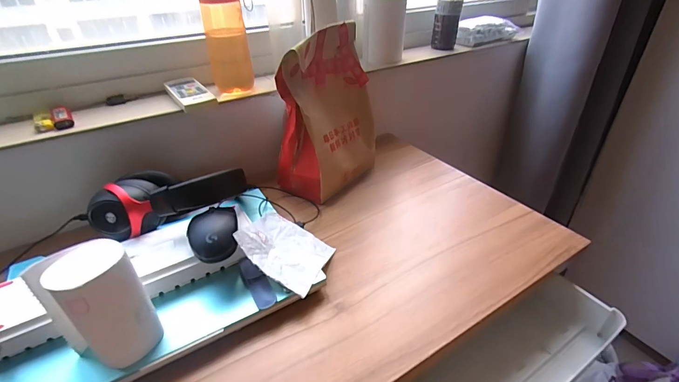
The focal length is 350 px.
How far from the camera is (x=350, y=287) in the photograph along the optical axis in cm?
46.5

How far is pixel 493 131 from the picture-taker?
3.440ft

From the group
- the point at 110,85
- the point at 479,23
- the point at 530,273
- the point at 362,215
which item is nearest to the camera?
the point at 530,273

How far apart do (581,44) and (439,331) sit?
0.817 meters

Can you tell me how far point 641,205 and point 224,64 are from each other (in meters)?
1.252

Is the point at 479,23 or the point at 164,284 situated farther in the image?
the point at 479,23

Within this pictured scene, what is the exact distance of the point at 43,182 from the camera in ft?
1.986

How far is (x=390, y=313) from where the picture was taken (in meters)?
0.431

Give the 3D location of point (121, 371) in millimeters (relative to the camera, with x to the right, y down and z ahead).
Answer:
(-221, 182, 351)

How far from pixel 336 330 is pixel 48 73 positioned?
2.064 feet

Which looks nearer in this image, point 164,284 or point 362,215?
point 164,284

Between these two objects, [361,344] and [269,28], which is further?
[269,28]

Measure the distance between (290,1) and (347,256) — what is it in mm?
464

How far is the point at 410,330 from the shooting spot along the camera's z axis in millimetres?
412

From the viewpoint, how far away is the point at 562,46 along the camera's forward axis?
2.841 feet

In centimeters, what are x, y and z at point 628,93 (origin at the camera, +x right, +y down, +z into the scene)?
(83.4, -28.0, 100.2)

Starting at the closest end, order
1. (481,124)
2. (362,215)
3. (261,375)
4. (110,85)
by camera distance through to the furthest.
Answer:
(261,375)
(362,215)
(110,85)
(481,124)

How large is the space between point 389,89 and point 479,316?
2.007 ft

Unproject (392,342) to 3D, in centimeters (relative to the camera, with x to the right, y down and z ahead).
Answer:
(6.1, 17.4, 39.9)

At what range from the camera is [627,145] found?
3.464 ft

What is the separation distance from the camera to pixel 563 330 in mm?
482

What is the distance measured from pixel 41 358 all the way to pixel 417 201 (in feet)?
1.800

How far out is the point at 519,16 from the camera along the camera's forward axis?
1115mm
